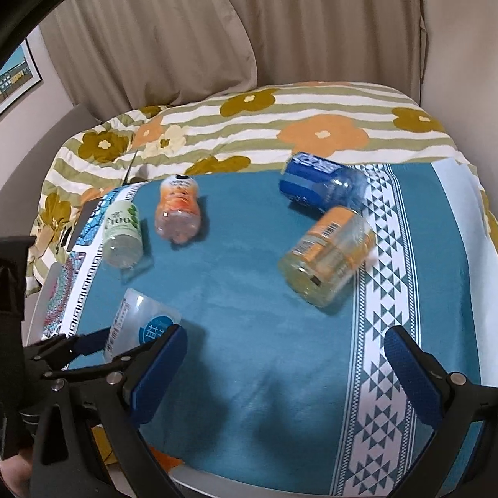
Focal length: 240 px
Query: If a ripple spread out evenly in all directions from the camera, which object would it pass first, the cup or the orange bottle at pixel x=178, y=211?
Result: the cup
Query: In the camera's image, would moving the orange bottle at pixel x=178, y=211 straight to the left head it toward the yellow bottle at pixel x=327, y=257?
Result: no
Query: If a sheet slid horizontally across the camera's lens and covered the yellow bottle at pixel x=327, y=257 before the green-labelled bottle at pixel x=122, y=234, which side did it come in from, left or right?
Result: right
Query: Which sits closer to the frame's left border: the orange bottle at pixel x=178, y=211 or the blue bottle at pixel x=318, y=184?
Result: the orange bottle
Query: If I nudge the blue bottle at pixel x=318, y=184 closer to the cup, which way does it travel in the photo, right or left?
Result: left
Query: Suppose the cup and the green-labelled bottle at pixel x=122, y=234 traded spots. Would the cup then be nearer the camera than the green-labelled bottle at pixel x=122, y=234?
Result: no
